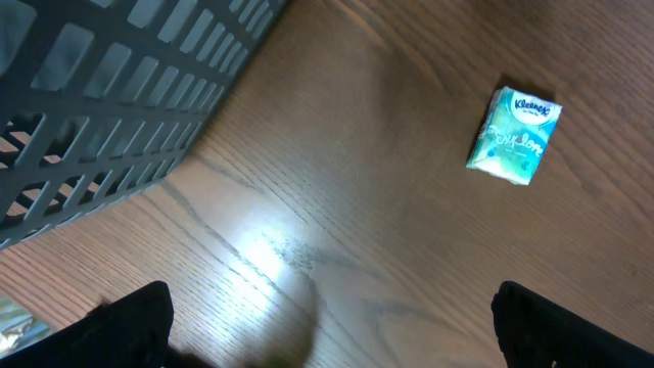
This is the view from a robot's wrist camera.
the teal tissue pack at (x=523, y=116) grip opening ... 5 cm
